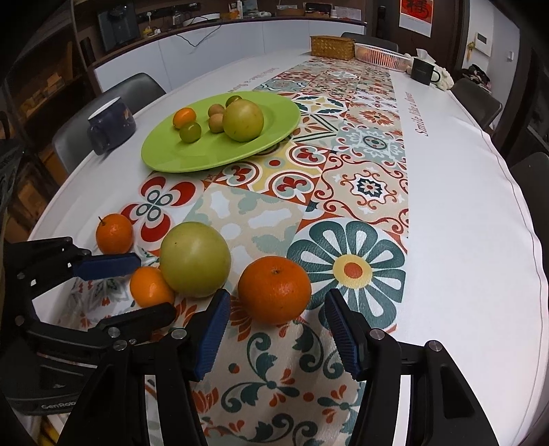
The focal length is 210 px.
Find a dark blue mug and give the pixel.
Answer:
(108,125)

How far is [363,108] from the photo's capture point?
0.29 metres

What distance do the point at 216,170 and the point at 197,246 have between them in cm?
12.4

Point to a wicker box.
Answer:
(331, 46)

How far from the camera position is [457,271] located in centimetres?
13.3

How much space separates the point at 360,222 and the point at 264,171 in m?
0.10

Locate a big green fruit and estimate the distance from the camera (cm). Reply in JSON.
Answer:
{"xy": [195, 258], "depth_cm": 11.2}

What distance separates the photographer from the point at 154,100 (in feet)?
1.46

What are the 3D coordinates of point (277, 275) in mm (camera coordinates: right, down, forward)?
(0, 21, 110)

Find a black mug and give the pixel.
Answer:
[424, 70]

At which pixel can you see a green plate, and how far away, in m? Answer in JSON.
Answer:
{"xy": [275, 113], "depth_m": 0.251}

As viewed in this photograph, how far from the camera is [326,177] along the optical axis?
0.20 m

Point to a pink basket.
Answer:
(383, 55)

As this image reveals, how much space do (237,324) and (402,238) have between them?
14.3 cm

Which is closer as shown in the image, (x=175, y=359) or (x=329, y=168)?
(x=175, y=359)

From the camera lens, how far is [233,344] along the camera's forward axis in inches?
4.73

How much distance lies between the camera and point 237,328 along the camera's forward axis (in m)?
0.13

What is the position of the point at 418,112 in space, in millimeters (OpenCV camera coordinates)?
(285, -253, 305)

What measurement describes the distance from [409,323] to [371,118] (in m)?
0.29

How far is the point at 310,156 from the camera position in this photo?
0.21m

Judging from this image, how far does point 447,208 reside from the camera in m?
0.17

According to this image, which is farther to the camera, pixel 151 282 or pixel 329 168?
pixel 329 168

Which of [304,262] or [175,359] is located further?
[304,262]
